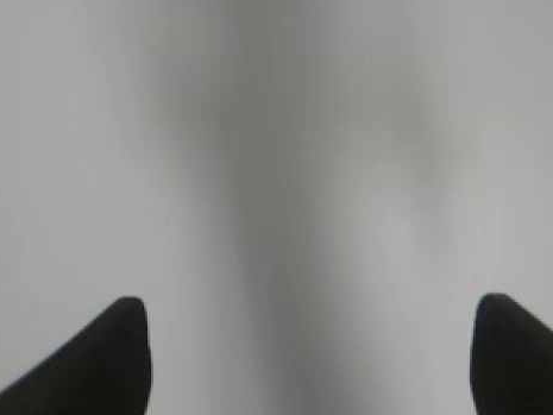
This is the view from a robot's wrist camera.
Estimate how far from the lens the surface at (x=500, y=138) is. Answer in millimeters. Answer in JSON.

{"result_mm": 254}

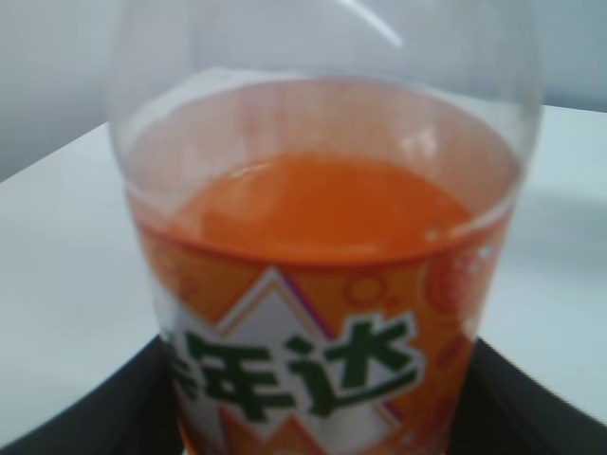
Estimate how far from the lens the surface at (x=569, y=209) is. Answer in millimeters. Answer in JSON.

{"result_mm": 337}

